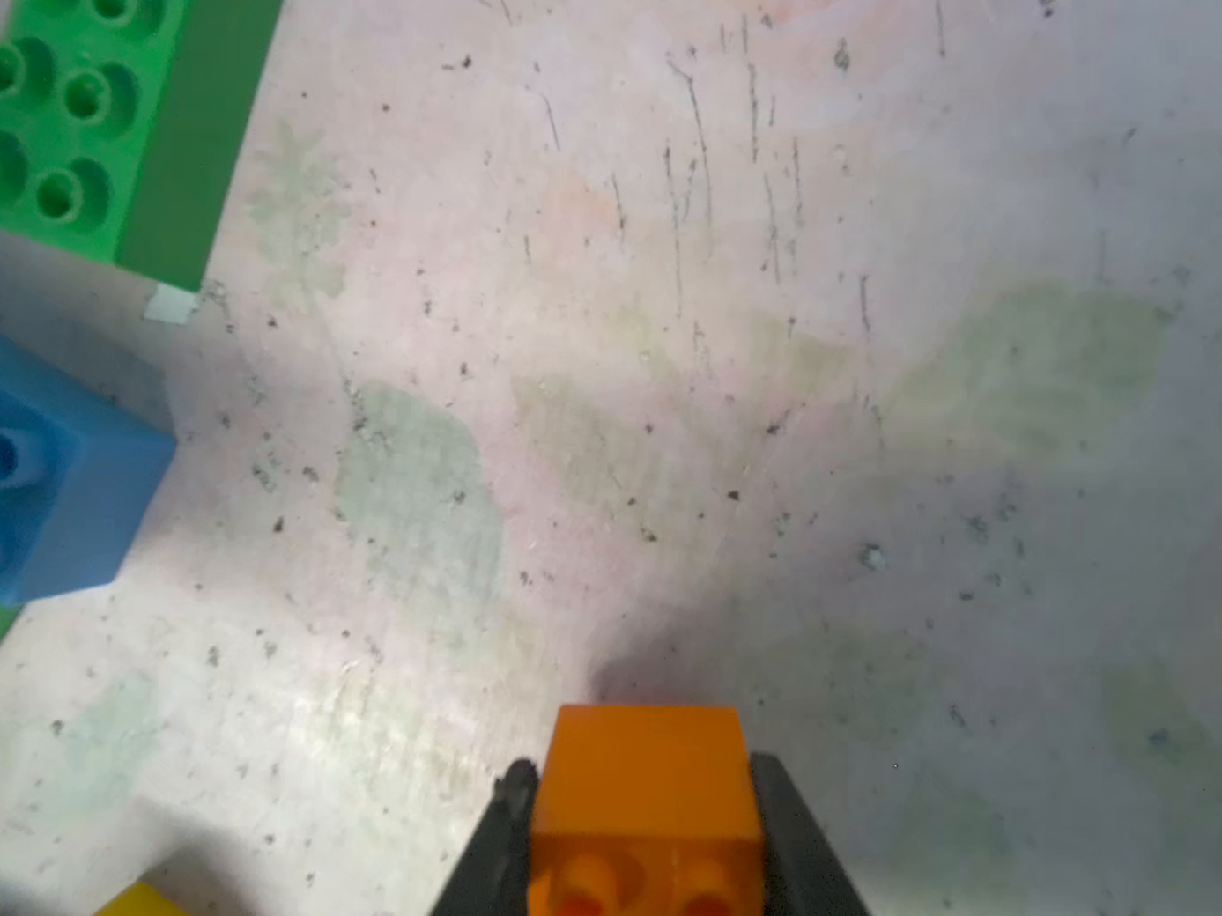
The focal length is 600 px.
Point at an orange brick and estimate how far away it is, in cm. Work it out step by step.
Location: (648, 826)
Edge pixels: (531, 824), (761, 829)
Span in the image = sqrt((761 - 531)^2 + (829 - 824)^2) = 230 px
Real span: about 2.9 cm
Depth = focal length * real span / span in the image = 600 * 2.9 / 230 = 7.6 cm
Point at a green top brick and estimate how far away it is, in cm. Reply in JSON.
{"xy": [125, 62], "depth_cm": 10.5}
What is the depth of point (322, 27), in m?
0.12
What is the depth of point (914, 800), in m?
0.11
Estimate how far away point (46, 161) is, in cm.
10.6
